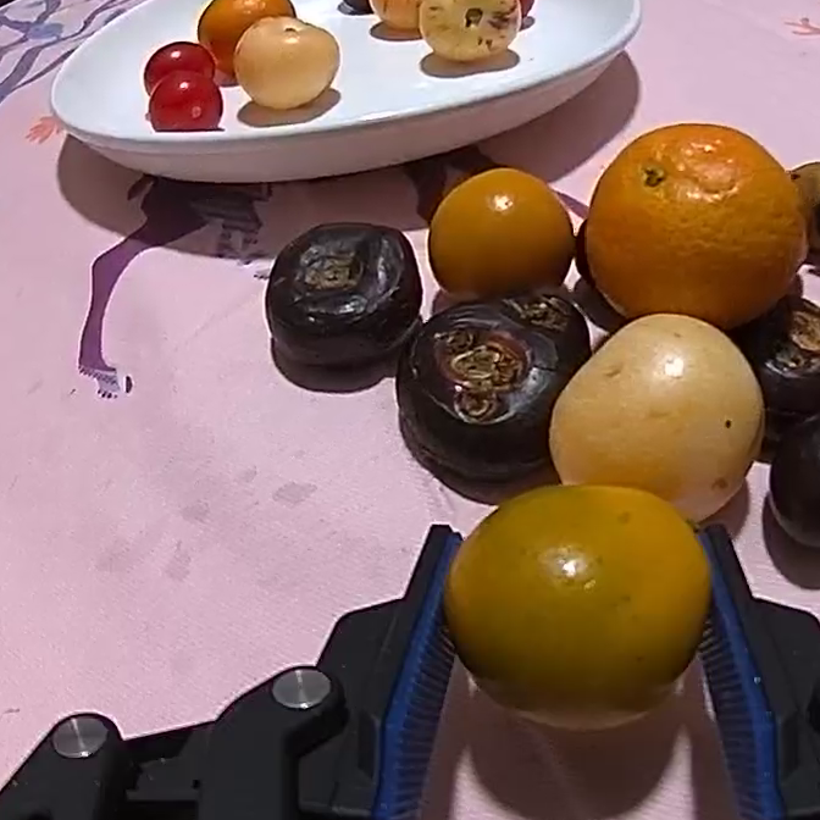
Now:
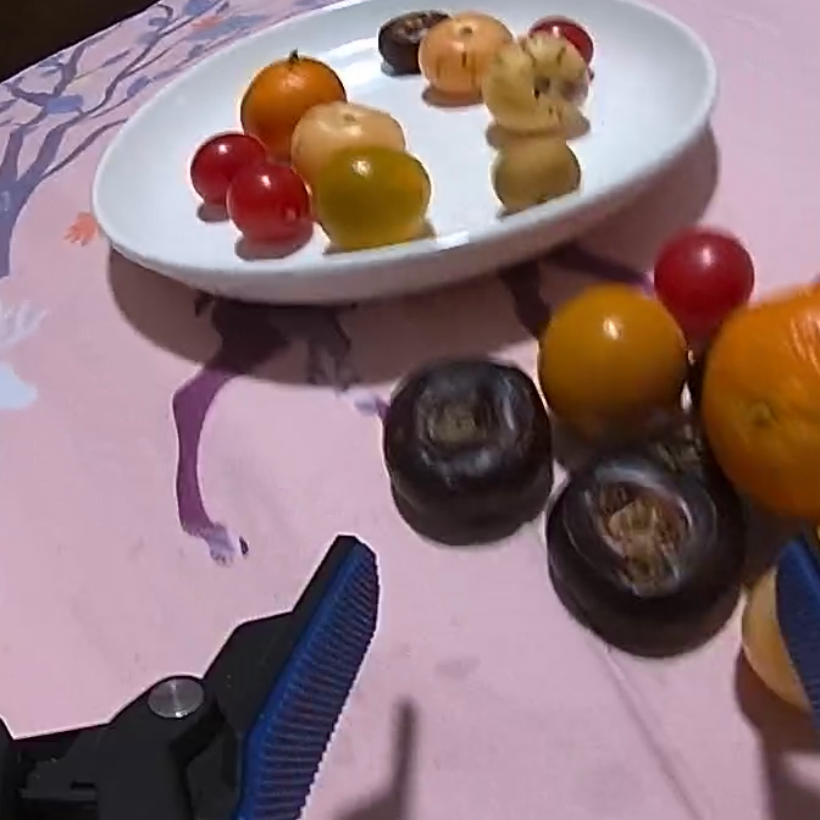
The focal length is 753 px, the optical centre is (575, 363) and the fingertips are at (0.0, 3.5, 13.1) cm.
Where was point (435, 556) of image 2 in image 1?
[296, 397]
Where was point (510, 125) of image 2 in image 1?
[444, 52]
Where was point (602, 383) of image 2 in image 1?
[484, 254]
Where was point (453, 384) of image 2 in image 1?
[336, 244]
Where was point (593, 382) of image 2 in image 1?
[476, 252]
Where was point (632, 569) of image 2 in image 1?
[467, 402]
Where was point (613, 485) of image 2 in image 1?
[463, 328]
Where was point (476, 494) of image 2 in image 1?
[338, 338]
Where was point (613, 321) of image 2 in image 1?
[503, 198]
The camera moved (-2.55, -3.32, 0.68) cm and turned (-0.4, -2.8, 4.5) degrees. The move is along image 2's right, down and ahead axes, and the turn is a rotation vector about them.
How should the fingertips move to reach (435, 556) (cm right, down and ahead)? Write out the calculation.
In image 1: (296, 397)
Lens distortion: small
Without the rotation = (296, 397) rotated by (0.4, 2.8, -4.5) degrees = (340, 411)
Disparity in y = 411 - 556 = -145 px
Pixels from centre = 411 - 363 = 48 px
Depth = (focal length * move down - pixels from centre * move ahead) / disparity = (753 * (-3.32) - 48 * 0.68) / (-145) = (-2499.96 - 32.64) / (-145) = -2532.6 / (-145) = 17.5 cm
Right of the camera: about -3.4 cm
Down from the camera: about 4.6 cm
Offset = (right, down, depth) - fingertips = (-3.4, 4.6, 17.5) - (0.0, 3.5, 13.1) = (-3.4, 1.1, 4.4) cm
Would closing now pinch that exact spot? no
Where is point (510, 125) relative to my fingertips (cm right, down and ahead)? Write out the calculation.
In image 1: (444, 52)
Lens distortion: too large to triangulate
Estimated depth: about 27.8 cm
Right of the camera: about -2.5 cm
Down from the camera: about -9.2 cm
Offset = (right, down, depth) - fingertips = (-2.5, -9.2, 27.8) - (0.0, 3.5, 13.1) = (-2.5, -12.7, 14.7) cm
Would closing now pinch that exact spot? no
